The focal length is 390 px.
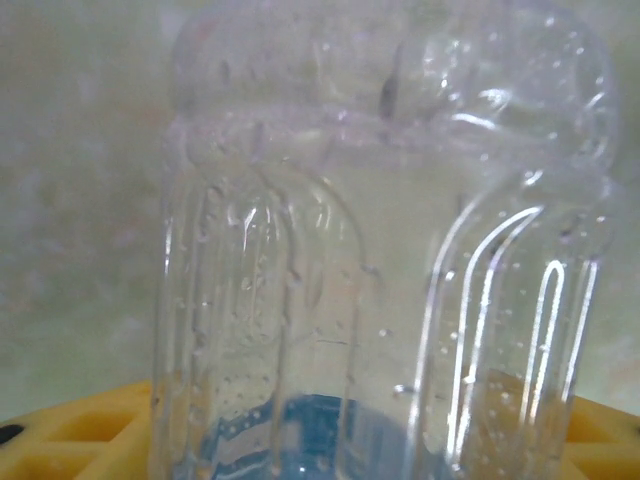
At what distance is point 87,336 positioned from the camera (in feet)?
0.634

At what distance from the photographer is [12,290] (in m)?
0.194

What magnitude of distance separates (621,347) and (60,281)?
0.970ft

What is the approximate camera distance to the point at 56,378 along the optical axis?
0.624 feet

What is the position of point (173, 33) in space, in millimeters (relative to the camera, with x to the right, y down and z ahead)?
(-81, -114, 214)

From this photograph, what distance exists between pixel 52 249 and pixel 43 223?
14 millimetres

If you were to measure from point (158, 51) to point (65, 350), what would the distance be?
0.163 metres

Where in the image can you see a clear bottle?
[380, 260]

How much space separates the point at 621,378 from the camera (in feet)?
0.681

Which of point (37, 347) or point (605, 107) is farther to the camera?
point (605, 107)

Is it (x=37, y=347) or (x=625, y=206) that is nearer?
(x=37, y=347)

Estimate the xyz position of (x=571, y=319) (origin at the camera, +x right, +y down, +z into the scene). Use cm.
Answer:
(13.7, 4.3, 21.1)

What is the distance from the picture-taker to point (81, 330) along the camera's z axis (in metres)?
0.194

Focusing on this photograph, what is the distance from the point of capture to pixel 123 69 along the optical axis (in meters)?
0.210

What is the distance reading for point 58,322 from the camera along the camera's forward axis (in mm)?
193

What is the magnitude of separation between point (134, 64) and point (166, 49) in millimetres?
19

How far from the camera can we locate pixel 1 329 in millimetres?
191
